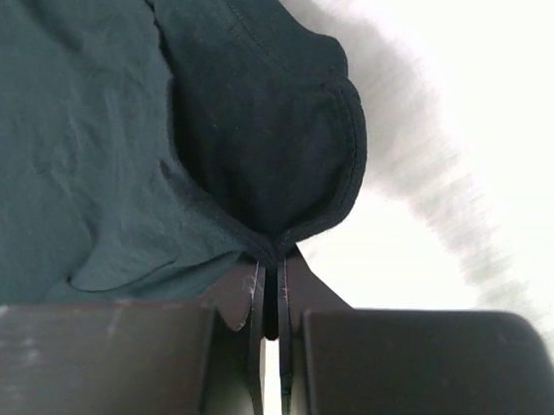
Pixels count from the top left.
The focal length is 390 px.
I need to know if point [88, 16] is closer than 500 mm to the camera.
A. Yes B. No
A

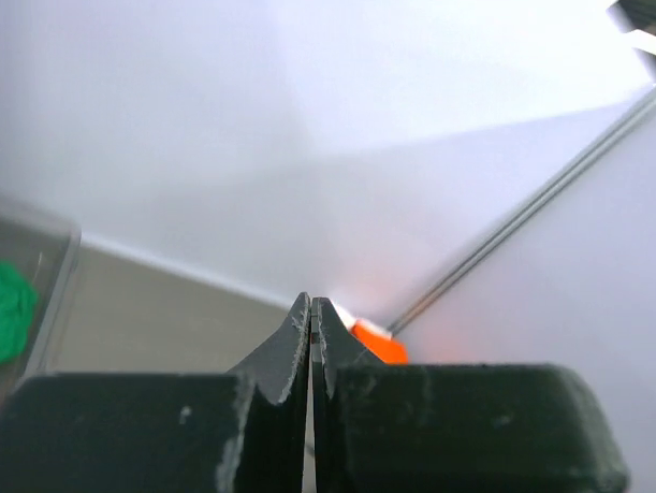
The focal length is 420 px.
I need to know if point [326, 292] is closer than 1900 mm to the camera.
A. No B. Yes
B

